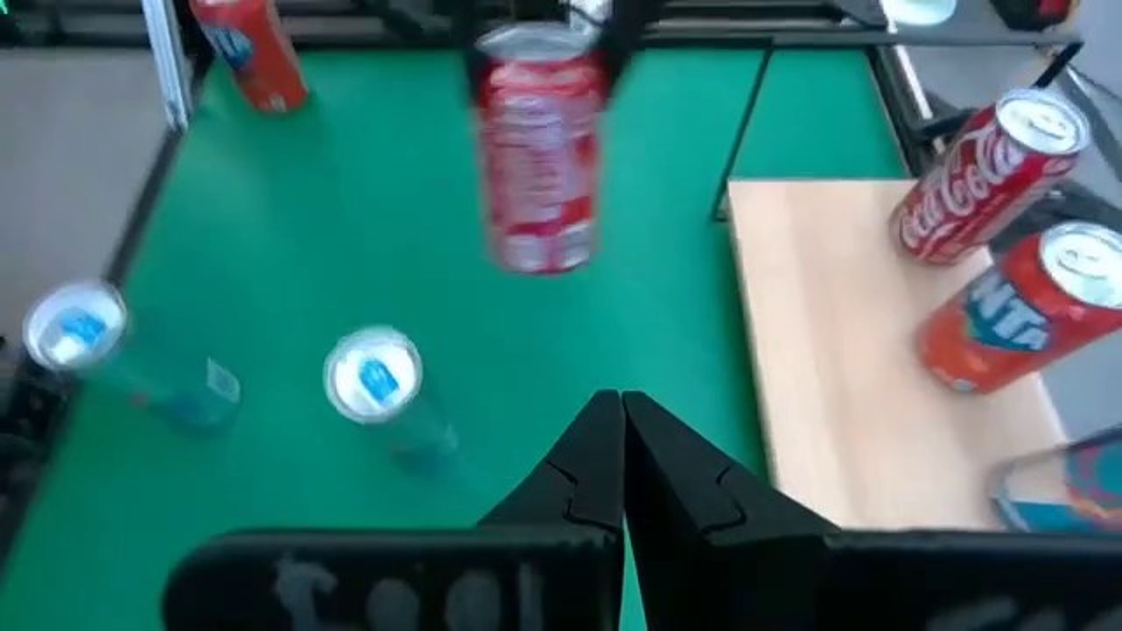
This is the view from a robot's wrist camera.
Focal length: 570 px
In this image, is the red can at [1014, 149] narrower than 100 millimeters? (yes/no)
yes
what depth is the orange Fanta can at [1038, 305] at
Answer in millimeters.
It's roughly 307 millimeters from the lens.
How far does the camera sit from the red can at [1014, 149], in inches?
Its depth is about 13.6 inches.
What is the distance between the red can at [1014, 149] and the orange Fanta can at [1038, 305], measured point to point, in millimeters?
The distance is about 105 millimeters.
